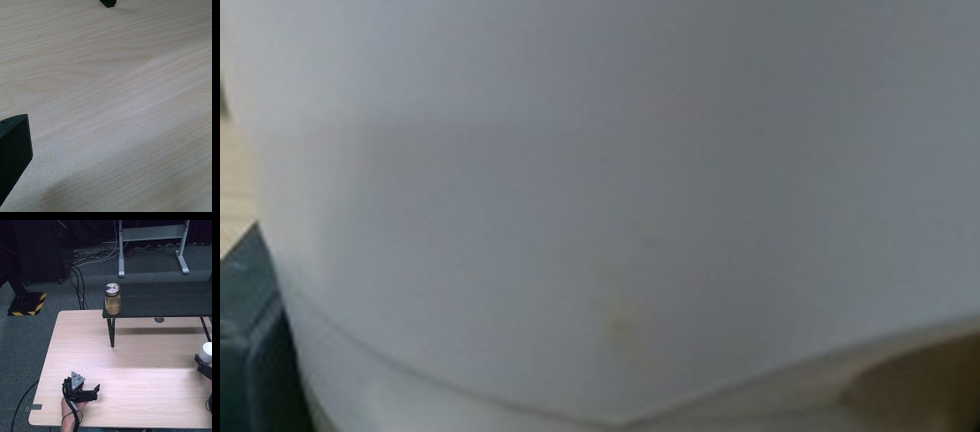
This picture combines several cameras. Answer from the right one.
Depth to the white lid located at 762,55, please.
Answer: Estimated at 43 millimetres.
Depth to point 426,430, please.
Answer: Estimated at 65 millimetres.
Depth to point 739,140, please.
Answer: Estimated at 46 millimetres.
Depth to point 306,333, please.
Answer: Estimated at 69 millimetres.
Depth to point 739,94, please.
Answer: Estimated at 44 millimetres.
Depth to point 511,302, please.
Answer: Estimated at 55 millimetres.
